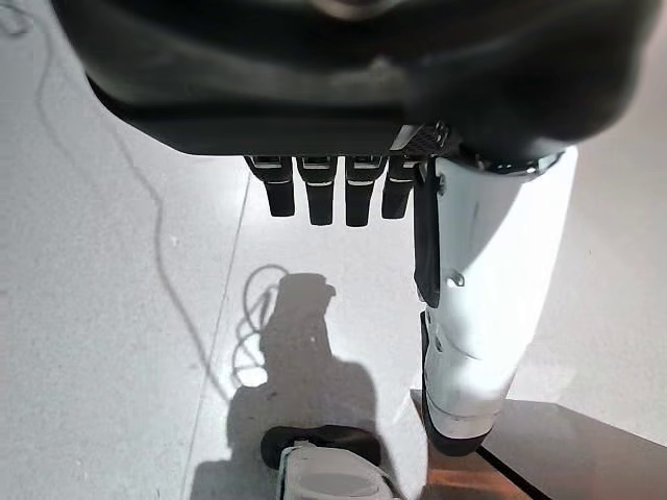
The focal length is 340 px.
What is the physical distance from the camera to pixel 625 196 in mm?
669

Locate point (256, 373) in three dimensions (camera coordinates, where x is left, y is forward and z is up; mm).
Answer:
(128, 516, -195)

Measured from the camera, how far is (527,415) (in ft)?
1.741

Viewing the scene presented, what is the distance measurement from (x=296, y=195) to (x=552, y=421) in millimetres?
565

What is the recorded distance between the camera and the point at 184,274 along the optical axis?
0.553 m

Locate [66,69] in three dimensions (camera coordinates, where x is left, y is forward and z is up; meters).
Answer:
(0.536, 0.657, 0.346)

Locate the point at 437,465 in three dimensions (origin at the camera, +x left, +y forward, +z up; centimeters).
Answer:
(-14.4, 50.1, -32.6)

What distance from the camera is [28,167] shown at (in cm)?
58.5

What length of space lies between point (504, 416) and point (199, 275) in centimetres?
53.6

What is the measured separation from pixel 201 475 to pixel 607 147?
944 mm

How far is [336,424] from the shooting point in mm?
505

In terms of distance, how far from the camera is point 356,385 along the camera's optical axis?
0.526 metres

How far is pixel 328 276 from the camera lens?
0.579 m

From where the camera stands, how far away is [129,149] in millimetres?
616

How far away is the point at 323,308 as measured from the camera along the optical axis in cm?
55.9

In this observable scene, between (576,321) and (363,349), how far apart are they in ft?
1.259

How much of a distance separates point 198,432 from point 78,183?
46.2cm

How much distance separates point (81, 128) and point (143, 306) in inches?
14.33
